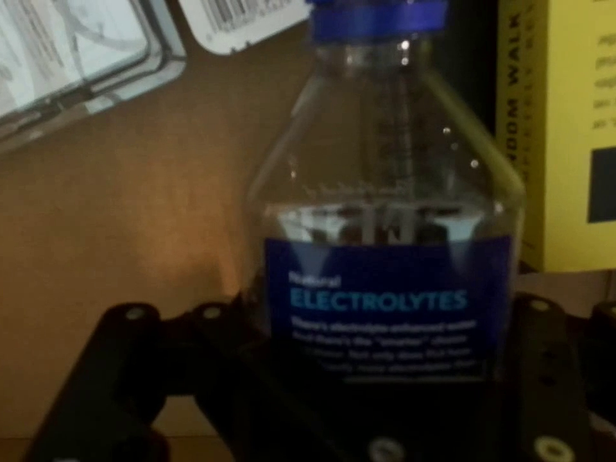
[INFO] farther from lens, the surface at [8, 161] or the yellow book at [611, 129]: the surface at [8, 161]
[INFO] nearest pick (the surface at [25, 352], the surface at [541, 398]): the surface at [541, 398]
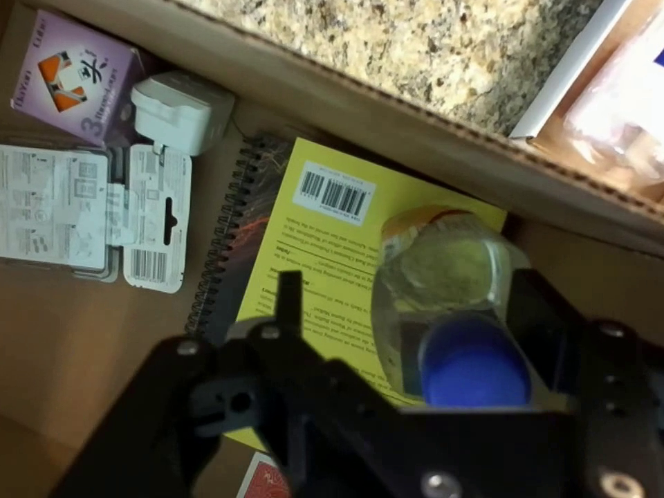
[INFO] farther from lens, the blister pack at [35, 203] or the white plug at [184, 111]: the blister pack
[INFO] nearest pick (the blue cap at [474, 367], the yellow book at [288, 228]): the blue cap
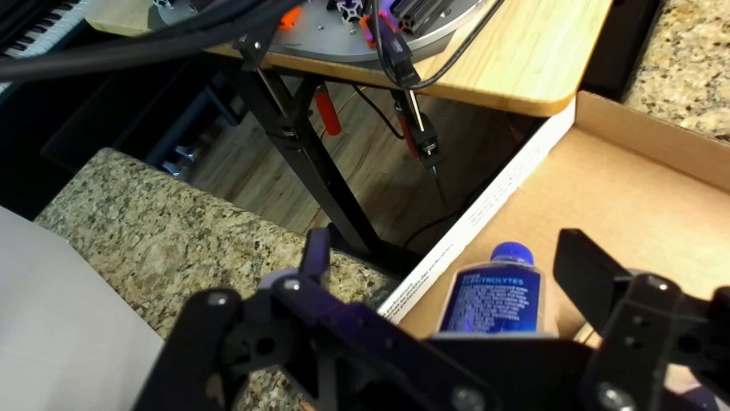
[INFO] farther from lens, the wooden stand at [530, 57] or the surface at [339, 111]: the surface at [339, 111]
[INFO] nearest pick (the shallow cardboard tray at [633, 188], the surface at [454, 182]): the shallow cardboard tray at [633, 188]
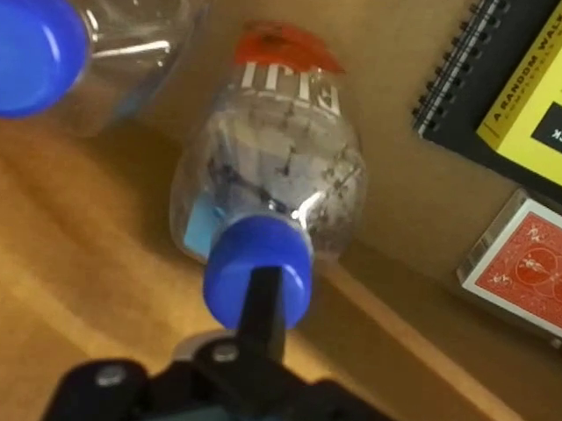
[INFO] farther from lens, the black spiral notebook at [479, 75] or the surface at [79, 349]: the black spiral notebook at [479, 75]
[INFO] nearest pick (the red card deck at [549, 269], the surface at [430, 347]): the surface at [430, 347]
